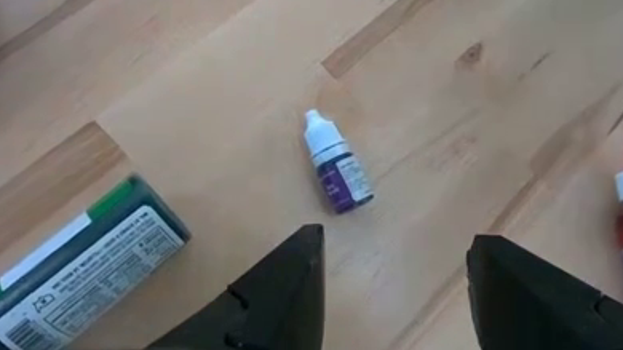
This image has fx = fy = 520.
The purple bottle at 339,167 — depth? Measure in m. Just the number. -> 0.226
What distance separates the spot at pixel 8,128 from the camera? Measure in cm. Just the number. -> 22.4
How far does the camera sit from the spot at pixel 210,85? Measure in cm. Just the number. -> 24.0
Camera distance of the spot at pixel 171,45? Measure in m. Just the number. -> 0.241
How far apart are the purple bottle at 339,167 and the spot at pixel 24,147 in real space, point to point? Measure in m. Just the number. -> 0.131
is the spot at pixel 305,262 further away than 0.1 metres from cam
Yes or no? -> no
